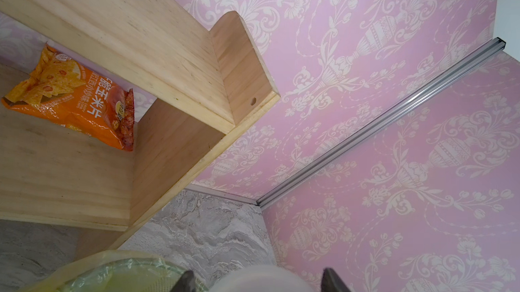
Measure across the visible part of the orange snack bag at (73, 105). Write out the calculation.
Physical span ≈ 9.0 cm
Edges: (66, 127), (87, 68)
Apparent span = √((87 - 66)² + (127 - 68)²) = 63 px
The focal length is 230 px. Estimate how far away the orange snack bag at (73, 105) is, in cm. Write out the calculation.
Depth = focal length × physical span / apparent span = 230 × 9.0 / 63 = 32.9 cm
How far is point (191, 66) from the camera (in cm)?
22.8
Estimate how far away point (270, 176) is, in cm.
91.2
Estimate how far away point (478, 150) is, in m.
0.638
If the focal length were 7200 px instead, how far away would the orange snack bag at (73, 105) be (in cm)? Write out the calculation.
Depth = focal length × physical span / apparent span = 7200 × 9.0 / 63 = 1028.6 cm
